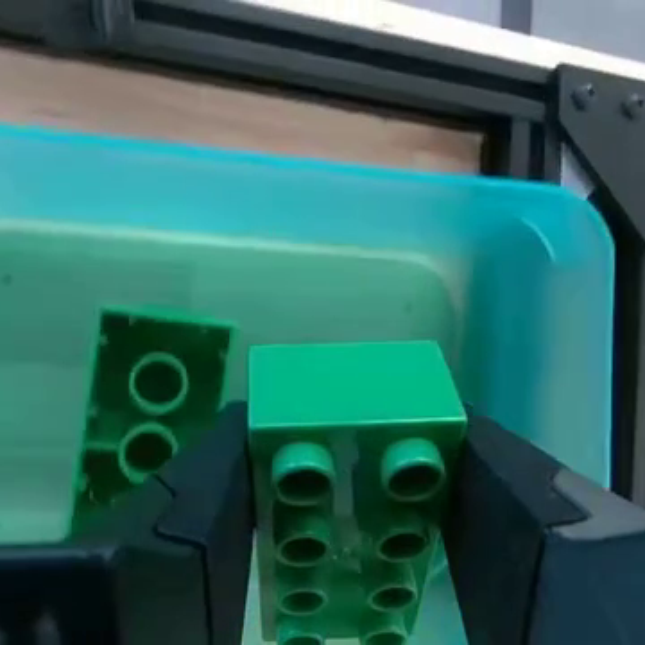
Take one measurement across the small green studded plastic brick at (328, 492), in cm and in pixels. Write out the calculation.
Real size: about 3.0 cm
Opposite edges: (255, 492), (448, 492)
Apparent size = 448 - 255 = 193 px
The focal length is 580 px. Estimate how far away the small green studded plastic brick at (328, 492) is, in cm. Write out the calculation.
Depth = focal length * real size / apparent size = 580 * 3.0 / 193 = 9.0 cm
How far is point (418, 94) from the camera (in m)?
0.193
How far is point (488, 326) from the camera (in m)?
0.200
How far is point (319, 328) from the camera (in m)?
0.198
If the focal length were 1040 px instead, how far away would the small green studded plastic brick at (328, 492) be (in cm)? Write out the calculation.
Depth = focal length * real size / apparent size = 1040 * 3.0 / 193 = 16.2 cm
